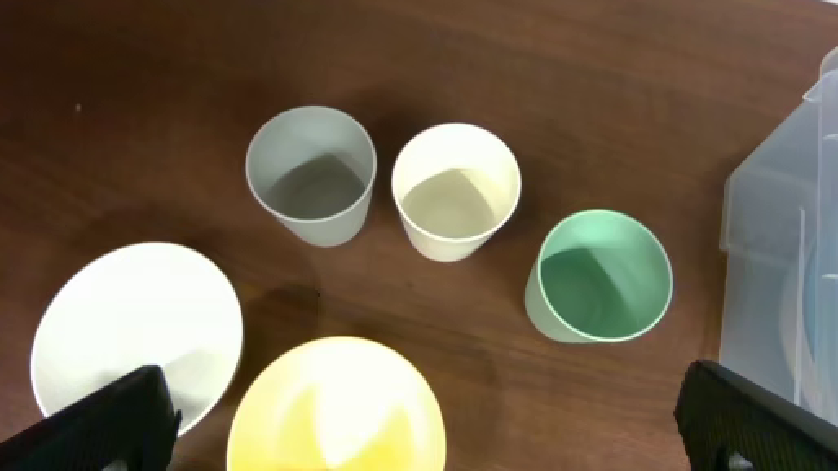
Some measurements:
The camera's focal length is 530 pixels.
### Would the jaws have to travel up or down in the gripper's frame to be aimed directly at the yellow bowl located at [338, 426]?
To aim directly at the yellow bowl located at [338, 426], the end effector must shift, in its own frame, down.

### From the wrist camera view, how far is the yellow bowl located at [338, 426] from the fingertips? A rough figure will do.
Close to 27 cm.

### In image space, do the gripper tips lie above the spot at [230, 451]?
Yes.

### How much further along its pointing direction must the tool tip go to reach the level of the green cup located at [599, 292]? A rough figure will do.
About 24 cm along the axis.

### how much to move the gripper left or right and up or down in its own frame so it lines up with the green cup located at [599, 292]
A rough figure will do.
To line the gripper up with the green cup located at [599, 292] in its own frame, it should move 12 cm right and 15 cm down.

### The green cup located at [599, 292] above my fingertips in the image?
Yes.

